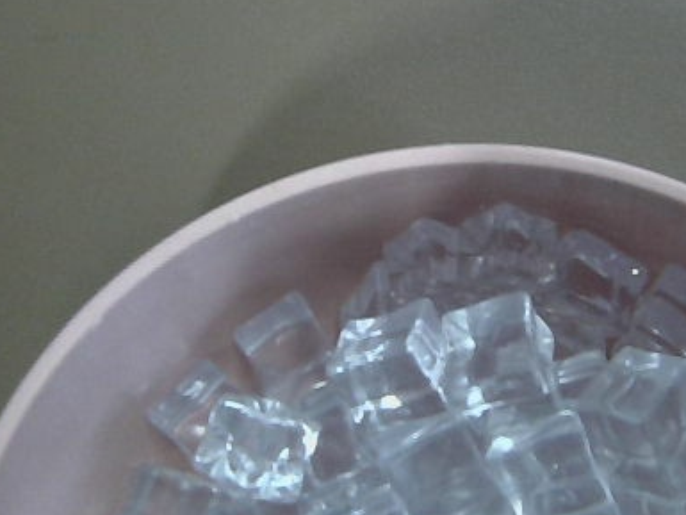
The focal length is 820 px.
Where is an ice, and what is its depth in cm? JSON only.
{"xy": [255, 446], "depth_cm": 18.7}
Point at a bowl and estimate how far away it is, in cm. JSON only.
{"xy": [66, 442], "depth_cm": 17.2}
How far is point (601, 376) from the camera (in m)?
0.192
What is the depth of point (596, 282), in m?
0.200
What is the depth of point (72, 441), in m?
0.174
